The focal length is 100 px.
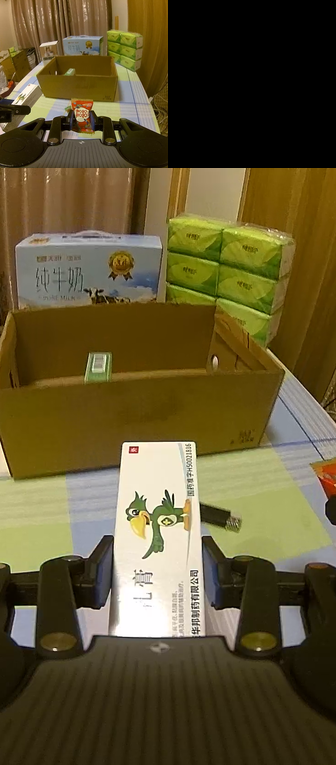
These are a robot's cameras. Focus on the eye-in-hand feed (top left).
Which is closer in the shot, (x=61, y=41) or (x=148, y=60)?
(x=148, y=60)

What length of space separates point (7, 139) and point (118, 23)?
1129mm

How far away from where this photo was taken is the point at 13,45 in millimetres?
1573

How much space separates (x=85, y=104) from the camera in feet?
0.486

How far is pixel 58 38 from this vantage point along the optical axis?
1.418 m

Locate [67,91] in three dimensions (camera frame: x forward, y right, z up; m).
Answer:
(0.405, -0.071, -0.033)

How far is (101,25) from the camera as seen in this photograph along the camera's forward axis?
4.183 feet

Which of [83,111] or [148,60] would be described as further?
[148,60]

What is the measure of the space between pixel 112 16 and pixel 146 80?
96.9cm

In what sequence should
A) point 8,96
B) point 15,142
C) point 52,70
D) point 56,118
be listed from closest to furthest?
point 15,142 < point 56,118 < point 52,70 < point 8,96

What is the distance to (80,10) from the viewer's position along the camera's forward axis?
1.149 metres

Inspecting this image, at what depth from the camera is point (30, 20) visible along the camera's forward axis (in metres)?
1.253

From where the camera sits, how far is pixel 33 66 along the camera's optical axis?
1.553m

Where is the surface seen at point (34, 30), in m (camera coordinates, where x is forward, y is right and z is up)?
(1.338, -0.837, 0.948)

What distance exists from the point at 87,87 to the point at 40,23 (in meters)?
1.585

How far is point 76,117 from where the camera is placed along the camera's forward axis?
13.0 cm

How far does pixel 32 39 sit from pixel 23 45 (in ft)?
1.077

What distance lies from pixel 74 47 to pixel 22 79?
1.017 metres

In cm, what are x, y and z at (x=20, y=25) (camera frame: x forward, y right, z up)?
(135.5, -124.4, 119.6)

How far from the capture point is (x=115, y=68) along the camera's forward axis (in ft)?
1.258

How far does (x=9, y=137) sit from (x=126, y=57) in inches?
27.11

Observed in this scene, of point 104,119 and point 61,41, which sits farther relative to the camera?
point 61,41

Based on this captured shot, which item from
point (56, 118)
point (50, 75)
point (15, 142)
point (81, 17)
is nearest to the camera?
point (15, 142)
